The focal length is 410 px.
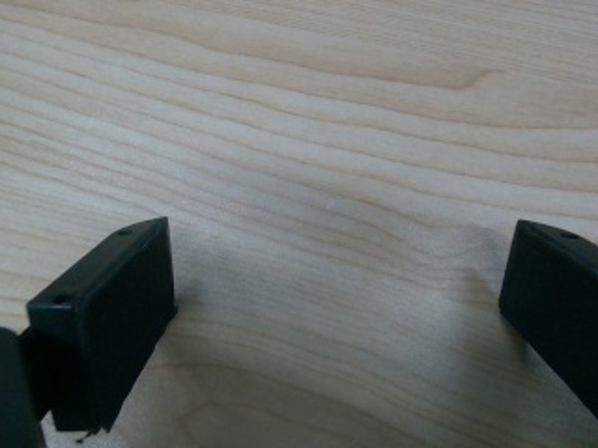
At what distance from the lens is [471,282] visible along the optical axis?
4.12 inches

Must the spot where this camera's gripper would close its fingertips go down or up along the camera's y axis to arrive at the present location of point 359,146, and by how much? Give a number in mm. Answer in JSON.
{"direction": "up", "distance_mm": 30}

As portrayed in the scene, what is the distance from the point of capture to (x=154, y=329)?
3.18 inches

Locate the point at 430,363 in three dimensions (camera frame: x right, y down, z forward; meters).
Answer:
(0.031, 0.033, 0.095)

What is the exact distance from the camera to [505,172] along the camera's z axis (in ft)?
0.40

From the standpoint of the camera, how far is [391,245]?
0.11 m

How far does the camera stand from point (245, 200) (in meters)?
0.12

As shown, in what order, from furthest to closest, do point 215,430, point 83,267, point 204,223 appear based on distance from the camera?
1. point 204,223
2. point 215,430
3. point 83,267

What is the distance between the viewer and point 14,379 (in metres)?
0.05

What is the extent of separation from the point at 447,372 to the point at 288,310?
0.131 feet

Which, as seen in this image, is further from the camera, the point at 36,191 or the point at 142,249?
the point at 36,191

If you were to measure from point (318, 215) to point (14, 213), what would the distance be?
0.09 m

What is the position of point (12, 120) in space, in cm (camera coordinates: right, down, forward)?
(-9.3, -3.4, 13.0)

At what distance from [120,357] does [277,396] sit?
38 millimetres

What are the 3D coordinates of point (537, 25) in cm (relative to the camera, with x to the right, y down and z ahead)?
(8.8, -7.4, 15.0)

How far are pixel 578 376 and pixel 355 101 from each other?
0.315 ft

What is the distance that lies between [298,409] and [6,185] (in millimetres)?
104

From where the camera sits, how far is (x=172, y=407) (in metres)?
0.09

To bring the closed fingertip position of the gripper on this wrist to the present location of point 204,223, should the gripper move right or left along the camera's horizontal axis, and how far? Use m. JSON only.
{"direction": "left", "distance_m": 0.034}

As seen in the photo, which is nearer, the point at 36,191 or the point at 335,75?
the point at 36,191

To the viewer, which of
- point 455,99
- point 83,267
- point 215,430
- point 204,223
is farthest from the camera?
point 455,99

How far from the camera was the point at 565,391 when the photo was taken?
0.09m

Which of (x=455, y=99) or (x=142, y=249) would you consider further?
(x=455, y=99)

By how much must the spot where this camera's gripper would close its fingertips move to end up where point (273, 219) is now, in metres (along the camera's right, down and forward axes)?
(-0.015, -0.008, 0.000)

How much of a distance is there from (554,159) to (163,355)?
0.12m

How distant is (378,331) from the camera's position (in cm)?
9.9

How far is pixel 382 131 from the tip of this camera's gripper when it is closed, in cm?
4.2
